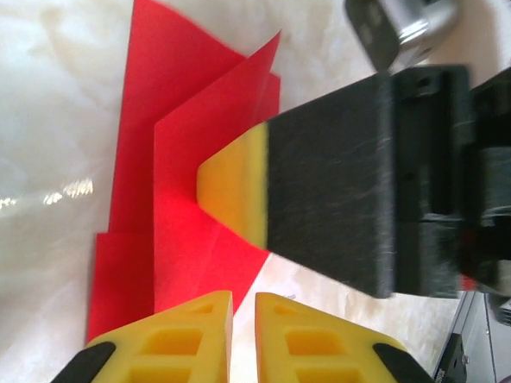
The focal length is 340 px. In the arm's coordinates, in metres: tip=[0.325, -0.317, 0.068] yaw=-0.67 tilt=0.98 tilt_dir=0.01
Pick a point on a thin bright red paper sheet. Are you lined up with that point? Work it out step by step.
Thin bright red paper sheet: pixel (194, 94)
Going straight down, the gripper lands at: (141, 282)
Error right in the picture ≈ 0.023 m
Error up in the picture ≈ 0.080 m
Picture right, in the arm's axes = (cos(yaw), sin(yaw)) = (cos(-0.67), sin(-0.67)) = (0.784, -0.621)
Picture up, in the arm's axes = (-sin(yaw), cos(yaw)) = (0.621, 0.784)
Move = error right × picture right + error up × picture up = 0.023 × (0.784, -0.621) + 0.080 × (0.621, 0.784) = (0.068, 0.048) m
New position = tip + move = (0.325, -0.317) + (0.068, 0.048) = (0.393, -0.269) m
Distance to move = √(0.068² + 0.048²) = 0.083 m
Lined up (within 0.02 m)? 0.083 ≥ 0.02, so no
